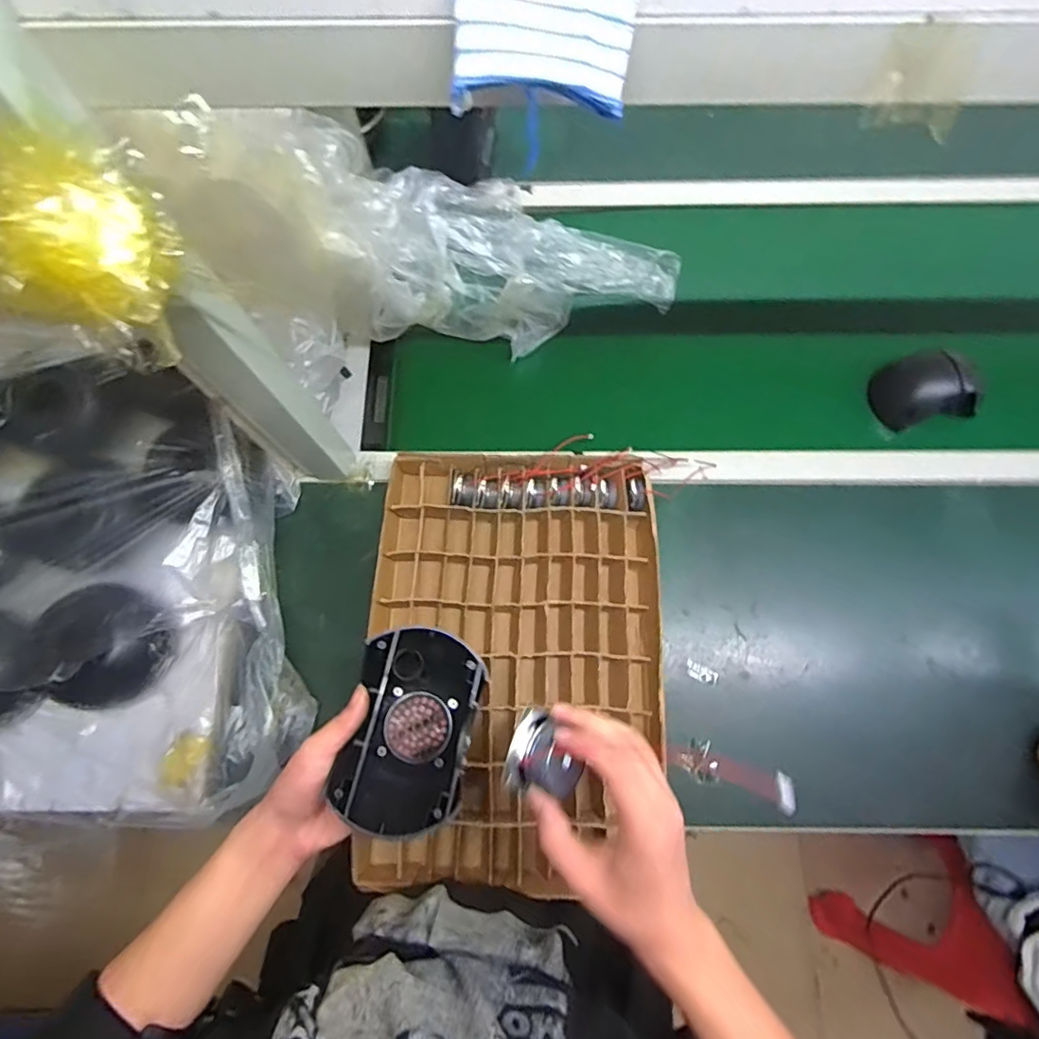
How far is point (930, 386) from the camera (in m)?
0.659
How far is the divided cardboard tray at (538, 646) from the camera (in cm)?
64.4
